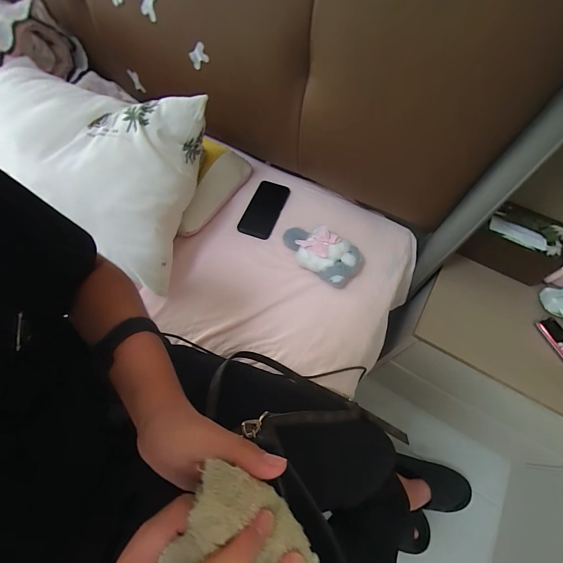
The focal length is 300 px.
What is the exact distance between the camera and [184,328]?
605mm

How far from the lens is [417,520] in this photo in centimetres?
82.6

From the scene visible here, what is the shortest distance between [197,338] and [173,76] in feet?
1.96

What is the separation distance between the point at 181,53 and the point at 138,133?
241mm

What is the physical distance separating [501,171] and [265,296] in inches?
18.81

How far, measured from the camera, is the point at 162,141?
528 millimetres

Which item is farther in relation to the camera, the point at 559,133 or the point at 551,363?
the point at 551,363

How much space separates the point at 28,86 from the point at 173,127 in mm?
287

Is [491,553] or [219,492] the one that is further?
[491,553]

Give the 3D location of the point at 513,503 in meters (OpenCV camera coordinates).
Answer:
(0.645, 0.617, 0.829)

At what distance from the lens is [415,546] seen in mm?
803

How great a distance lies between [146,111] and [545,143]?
2.095 ft

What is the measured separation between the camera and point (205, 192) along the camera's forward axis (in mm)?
706

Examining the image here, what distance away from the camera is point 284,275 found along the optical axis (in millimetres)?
653

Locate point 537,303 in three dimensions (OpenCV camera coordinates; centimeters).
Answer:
(60.3, 5.2, 70.4)

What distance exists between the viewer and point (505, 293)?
0.73 meters

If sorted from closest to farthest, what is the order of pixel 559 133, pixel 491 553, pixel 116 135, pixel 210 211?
pixel 559 133 → pixel 116 135 → pixel 210 211 → pixel 491 553

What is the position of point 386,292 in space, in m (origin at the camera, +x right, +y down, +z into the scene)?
(0.225, 0.023, 0.640)

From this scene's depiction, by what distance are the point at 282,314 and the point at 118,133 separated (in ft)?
1.44

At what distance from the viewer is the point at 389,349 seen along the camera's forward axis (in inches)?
31.25

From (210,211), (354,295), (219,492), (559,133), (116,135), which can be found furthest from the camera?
(210,211)

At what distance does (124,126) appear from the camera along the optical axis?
1.696 feet

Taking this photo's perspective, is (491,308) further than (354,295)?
Yes
